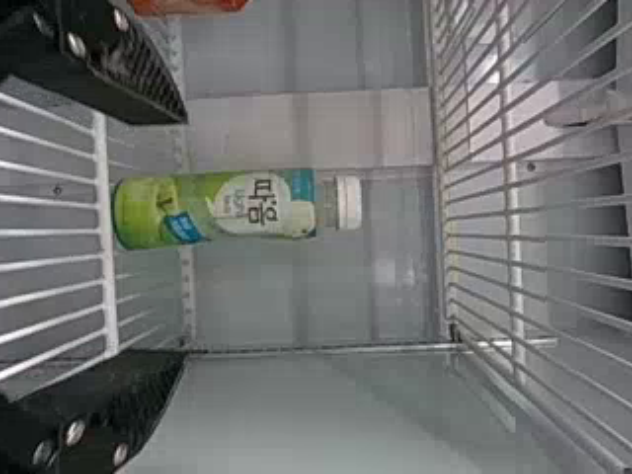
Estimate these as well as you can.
The longest measurement of the bottle at pixel (182, 210) is around 173 millimeters.
The real width of the bottle at pixel (182, 210) is roughly 46 millimeters.
The bottle at pixel (182, 210) lies at roughly 299 millimeters from the camera.
